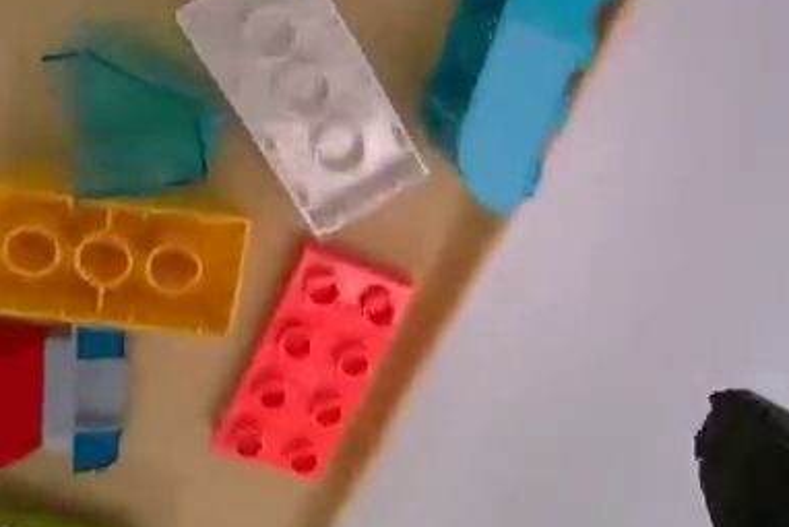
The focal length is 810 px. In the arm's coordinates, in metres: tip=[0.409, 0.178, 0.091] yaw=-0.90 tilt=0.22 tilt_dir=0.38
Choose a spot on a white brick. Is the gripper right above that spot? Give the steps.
White brick: pixel (302, 87)
Spot straight below the gripper: (286, 187)
Error right in the picture ~ 0.003 m
Error up in the picture ~ 0.025 m
Picture right, in the arm's axes = (cos(yaw), sin(yaw)) = (cos(-0.90), sin(-0.90)) = (0.622, -0.783)
Picture up, in the arm's axes = (-sin(yaw), cos(yaw)) = (0.783, 0.622)
Move = error right * picture right + error up * picture up = 0.003 * (0.622, -0.783) + 0.025 * (0.783, 0.622) = (0.021, 0.013) m
Target = tip + move = (0.409, 0.178) + (0.021, 0.013) = (0.430, 0.191) m
Distance to move = sqrt(0.021**2 + 0.013**2) = 0.025 m
Lined up (within 0.02 m)? 0.025 >= 0.02, so no
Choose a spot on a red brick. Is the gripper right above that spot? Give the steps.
Red brick: pixel (310, 360)
Spot straight below the gripper: (286, 187)
Error right in the picture ~ 0.005 m
Error up in the picture ~ -0.048 m
Picture right, in the arm's axes = (cos(yaw), sin(yaw)) = (cos(-0.90), sin(-0.90)) = (0.622, -0.783)
Picture up, in the arm's axes = (-sin(yaw), cos(yaw)) = (0.783, 0.622)
Move = error right * picture right + error up * picture up = 0.005 * (0.622, -0.783) + (-0.048) * (0.783, 0.622) = (-0.034, -0.034) m
Target = tip + move = (0.409, 0.178) + (-0.034, -0.034) = (0.375, 0.144) m
Distance to move = sqrt((-0.034)**2 + (-0.034)**2) = 0.048 m
Lined up (within 0.02 m)? 0.048 >= 0.02, so no
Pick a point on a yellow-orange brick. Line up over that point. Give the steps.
Yellow-orange brick: pixel (102, 257)
Spot straight below the gripper: (286, 187)
Error right in the picture ~ -0.043 m
Error up in the picture ~ -0.012 m
Picture right, in the arm's axes = (cos(yaw), sin(yaw)) = (cos(-0.90), sin(-0.90)) = (0.622, -0.783)
Picture up, in the arm's axes = (-sin(yaw), cos(yaw)) = (0.783, 0.622)
Move = error right * picture right + error up * picture up = -0.043 * (0.622, -0.783) + (-0.012) * (0.783, 0.622) = (-0.036, 0.026) m
Target = tip + move = (0.409, 0.178) + (-0.036, 0.026) = (0.373, 0.204) m
Distance to move = sqrt((-0.036)**2 + 0.026**2) = 0.044 m
Lined up before the move (within 0.02 m)? 0.044 >= 0.02, so no
